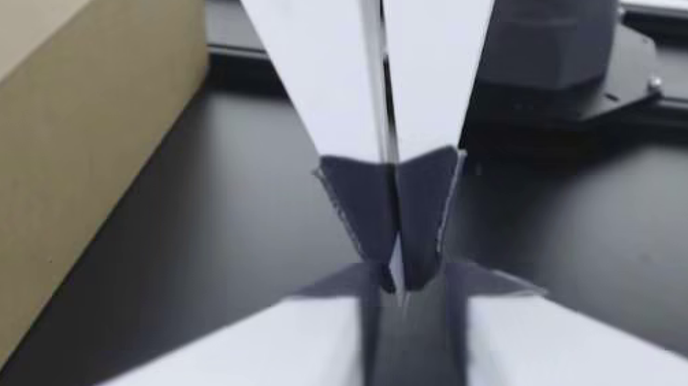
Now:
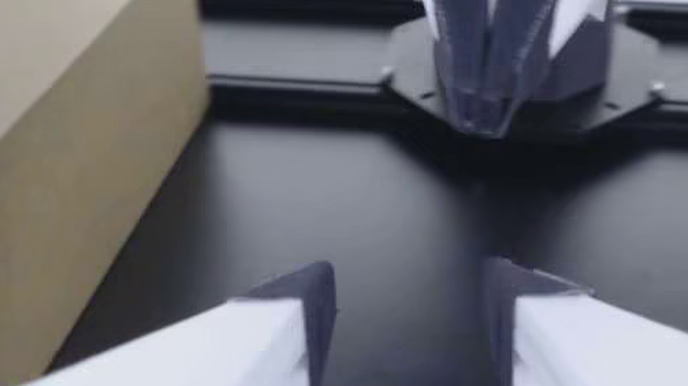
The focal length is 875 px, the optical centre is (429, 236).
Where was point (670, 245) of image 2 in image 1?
[667, 234]
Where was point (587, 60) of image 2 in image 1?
[590, 52]
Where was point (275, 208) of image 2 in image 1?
[272, 176]
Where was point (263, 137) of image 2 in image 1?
[261, 108]
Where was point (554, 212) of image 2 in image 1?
[552, 196]
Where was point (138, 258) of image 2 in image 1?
[131, 215]
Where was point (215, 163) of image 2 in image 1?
[211, 130]
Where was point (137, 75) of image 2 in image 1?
[141, 31]
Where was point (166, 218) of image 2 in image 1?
[160, 179]
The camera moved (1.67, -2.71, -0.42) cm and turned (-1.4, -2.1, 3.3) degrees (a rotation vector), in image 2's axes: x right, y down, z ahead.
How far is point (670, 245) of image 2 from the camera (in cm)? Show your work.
Match in image 1: (667, 234)
Lens distortion: small
With the camera's turn undone = (667, 234) rotated by (1.4, 2.1, -3.3) degrees = (701, 198)
Parallax in y = 198 - 245 = -47 px
Pixels from centre = 198 - 236 = -38 px
Depth = (focal length * move down - pixels from centre * move ahead) / parallax = (875 * (-2.71) - (-38) * (-0.42)) / (-47) = (-2371.25 - 15.96) / (-47) = -2387.21 / (-47) = 50.8 cm
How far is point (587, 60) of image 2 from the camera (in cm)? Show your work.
Match in image 1: (590, 52)
Lens distortion: small
With the camera's turn undone = (590, 52) rotated by (1.4, 2.1, -3.3) degrees = (613, 18)
Parallax in y = 18 - 60 = -42 px
Pixels from centre = 18 - 236 = -218 px
Depth = (focal length * move down - pixels from centre * move ahead) / parallax = (875 * (-2.71) - (-218) * (-0.42)) / (-42) = (-2371.25 - 91.56) / (-42) = -2462.81 / (-42) = 58.6 cm
